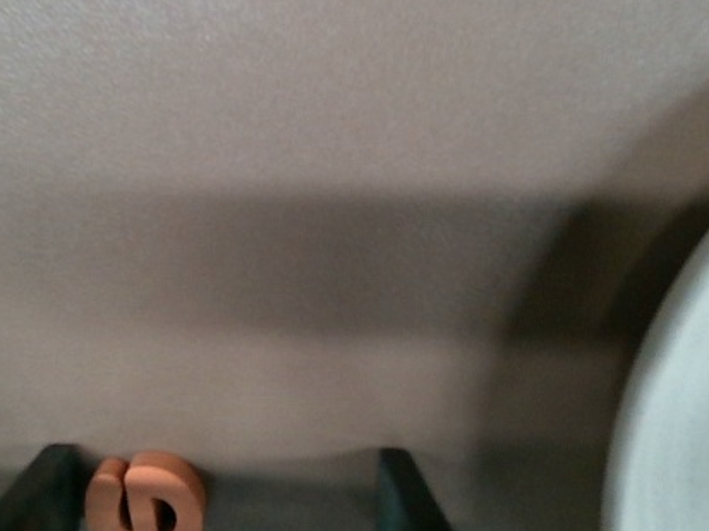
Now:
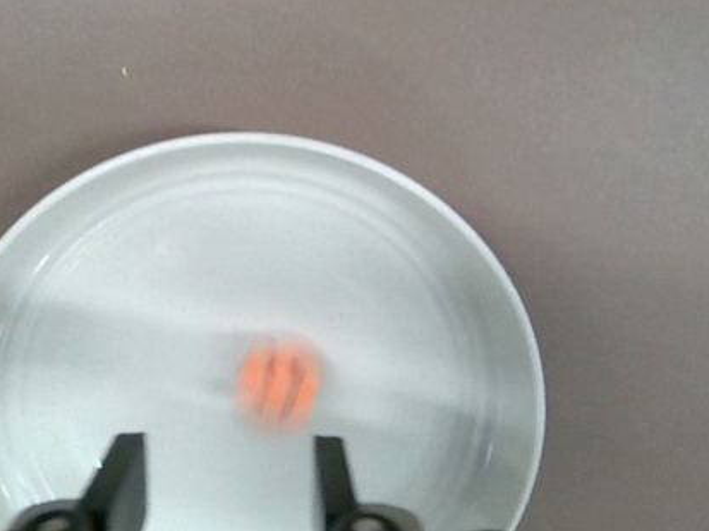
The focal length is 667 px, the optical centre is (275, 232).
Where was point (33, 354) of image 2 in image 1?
[683, 432]
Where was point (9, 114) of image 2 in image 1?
[586, 52]
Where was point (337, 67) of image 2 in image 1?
out of view
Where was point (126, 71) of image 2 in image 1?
out of view
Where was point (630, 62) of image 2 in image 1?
out of view
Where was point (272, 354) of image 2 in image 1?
out of view
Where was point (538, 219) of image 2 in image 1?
out of view
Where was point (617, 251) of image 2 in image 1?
out of view
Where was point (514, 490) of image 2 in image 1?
out of view
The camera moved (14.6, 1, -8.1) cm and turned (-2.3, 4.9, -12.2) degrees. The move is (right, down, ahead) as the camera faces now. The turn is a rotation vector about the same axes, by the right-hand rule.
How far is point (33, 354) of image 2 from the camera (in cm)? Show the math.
Match in image 1: (683, 432)
Lens distortion: small
Corrected for the turn = (683, 432) rotated by (2.3, -4.9, 12.2) degrees = (559, 466)
Disparity in x = 559 − 33 = 526 px
Pixels from centre = 559 − 275 = 284 px
Depth = (focal length × move right − pixels from centre × move ahead) / disparity = (667 × 14.6 − 284 × (-8.1)) / 526 = (9738.2 − (-2300.4)) / 526 = 12038.6 / 526 = 22.9 cm
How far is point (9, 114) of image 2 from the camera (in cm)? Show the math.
Match in image 1: (586, 52)
Lens distortion: small
Corrected for the turn = (586, 52) rotated by (2.3, -4.9, 12.2) degrees = (554, 93)
Disparity in x = 554 − 9 = 545 px
Pixels from centre = 554 − 275 = 279 px
Depth = (focal length × move right − pixels from centre × move ahead) / disparity = (667 × 14.6 − 279 × (-8.1)) / 545 = (9738.2 − (-2259.9)) / 545 = 11998.1 / 545 = 22.0 cm
